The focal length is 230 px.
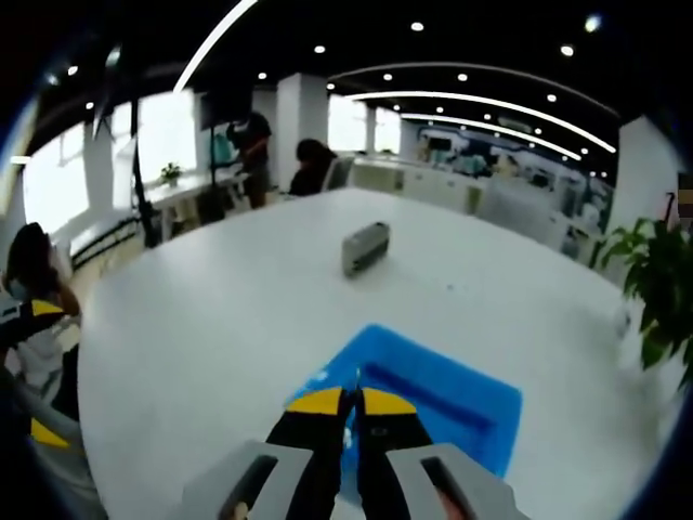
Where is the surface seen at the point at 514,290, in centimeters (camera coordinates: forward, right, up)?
(37.0, 32.8, -2.8)

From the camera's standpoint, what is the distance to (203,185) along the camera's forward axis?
1.541 meters

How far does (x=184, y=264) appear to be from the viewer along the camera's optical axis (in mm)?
415

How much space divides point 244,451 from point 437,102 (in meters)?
6.062

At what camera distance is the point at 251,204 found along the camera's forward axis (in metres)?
2.336

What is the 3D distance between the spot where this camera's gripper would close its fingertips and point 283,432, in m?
0.069

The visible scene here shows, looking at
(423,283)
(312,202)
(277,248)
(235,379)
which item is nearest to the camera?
(235,379)

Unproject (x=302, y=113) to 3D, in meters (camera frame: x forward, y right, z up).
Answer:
(3.054, -0.773, 2.714)

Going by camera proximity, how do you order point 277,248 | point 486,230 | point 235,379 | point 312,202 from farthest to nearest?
point 312,202, point 486,230, point 277,248, point 235,379

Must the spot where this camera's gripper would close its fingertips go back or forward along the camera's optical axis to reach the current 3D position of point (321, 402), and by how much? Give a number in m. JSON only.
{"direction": "back", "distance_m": 0.039}

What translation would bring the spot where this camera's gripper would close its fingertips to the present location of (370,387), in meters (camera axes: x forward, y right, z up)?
(0.090, 0.018, -0.051)

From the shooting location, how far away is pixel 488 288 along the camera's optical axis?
1.230 ft

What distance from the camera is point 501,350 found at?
251mm

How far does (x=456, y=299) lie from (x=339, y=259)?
8.98 inches

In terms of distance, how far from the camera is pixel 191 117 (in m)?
2.498

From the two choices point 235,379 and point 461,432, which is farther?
point 235,379

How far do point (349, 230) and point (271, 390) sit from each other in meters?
0.448

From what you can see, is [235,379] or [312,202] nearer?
[235,379]

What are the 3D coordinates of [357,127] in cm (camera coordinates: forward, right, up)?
(477.8, 21.1, 366.5)

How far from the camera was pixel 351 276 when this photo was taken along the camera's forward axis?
39.2 cm

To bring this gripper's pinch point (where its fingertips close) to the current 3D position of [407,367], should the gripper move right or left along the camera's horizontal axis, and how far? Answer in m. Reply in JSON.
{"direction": "right", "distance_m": 0.053}

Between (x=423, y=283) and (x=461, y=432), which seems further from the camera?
(x=423, y=283)

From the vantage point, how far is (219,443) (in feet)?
0.476

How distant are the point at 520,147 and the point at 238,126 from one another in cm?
516.3

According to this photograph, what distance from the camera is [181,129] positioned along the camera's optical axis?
2.480m

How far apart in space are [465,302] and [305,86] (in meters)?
4.121
